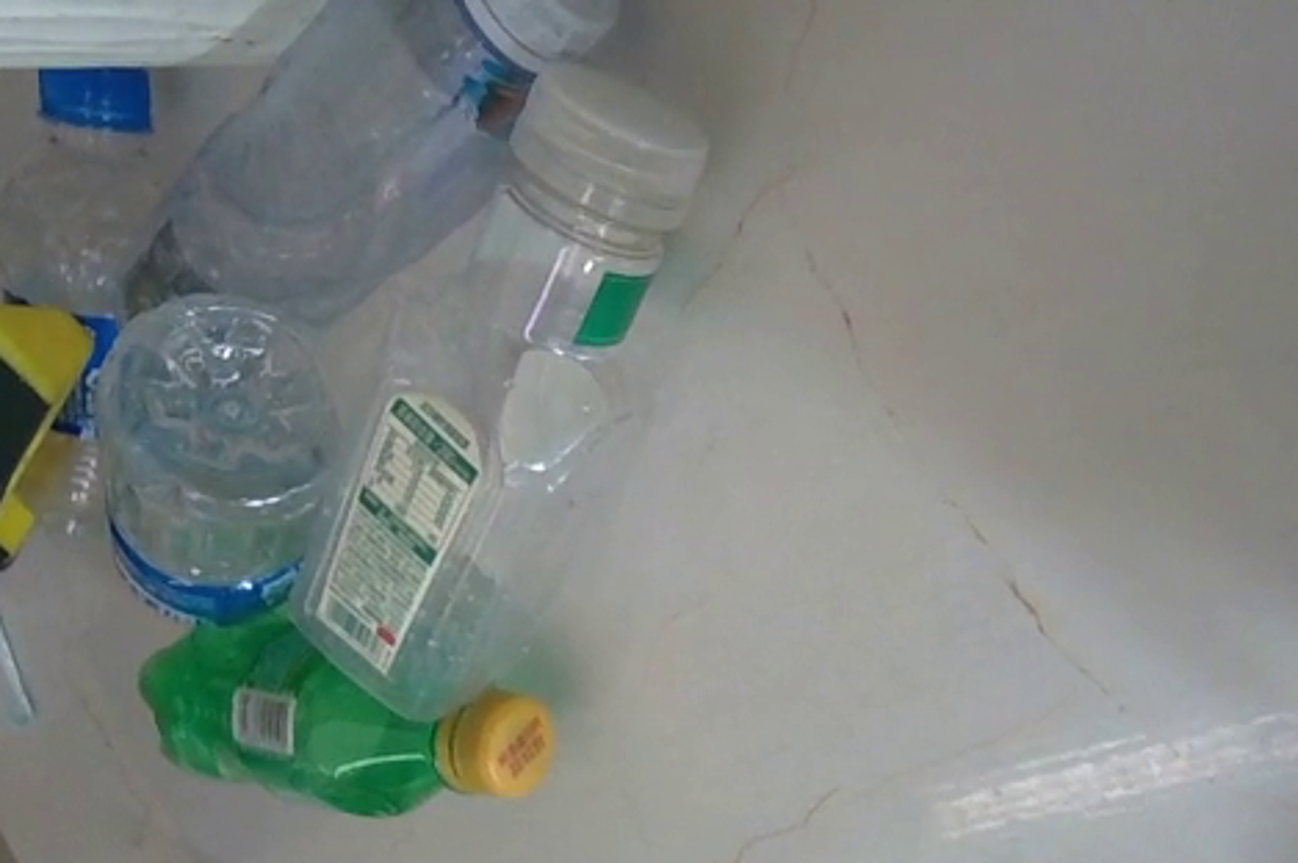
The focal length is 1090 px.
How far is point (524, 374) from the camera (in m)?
0.247
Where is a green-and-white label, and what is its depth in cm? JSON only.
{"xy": [422, 466], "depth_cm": 25.7}
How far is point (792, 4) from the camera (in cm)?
23.3
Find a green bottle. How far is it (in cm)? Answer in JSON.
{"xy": [250, 703], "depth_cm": 33.4}
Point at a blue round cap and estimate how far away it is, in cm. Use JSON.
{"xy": [98, 95], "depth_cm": 32.4}
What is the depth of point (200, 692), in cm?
35.1
